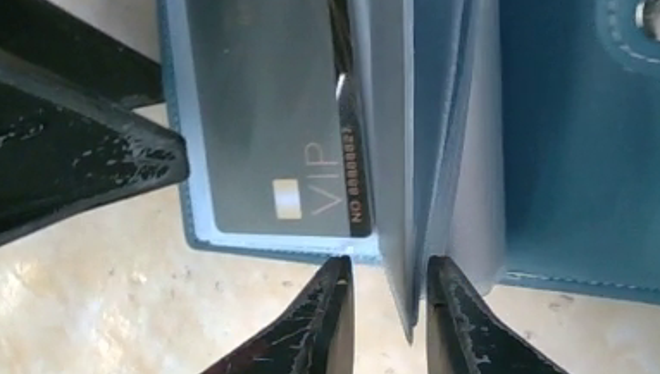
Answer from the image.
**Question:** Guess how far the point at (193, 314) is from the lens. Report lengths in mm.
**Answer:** About 257 mm.

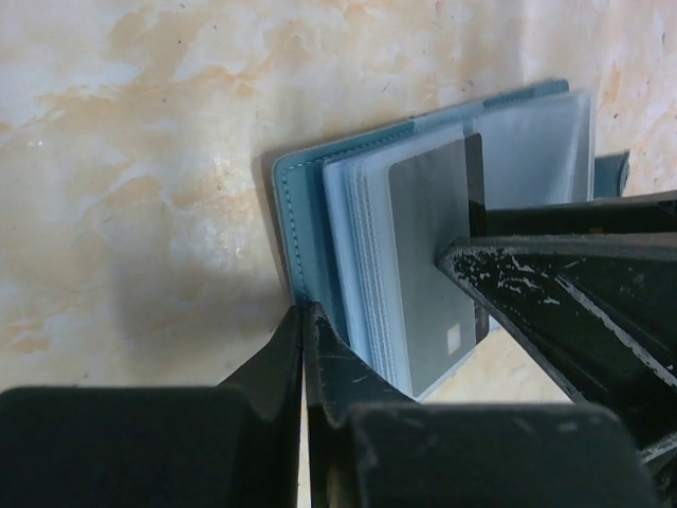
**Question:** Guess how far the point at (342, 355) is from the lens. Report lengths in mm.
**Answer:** About 99 mm.

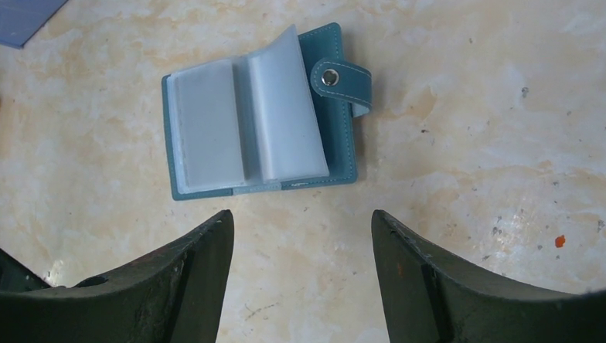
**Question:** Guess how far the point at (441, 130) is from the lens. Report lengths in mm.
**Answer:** About 207 mm.

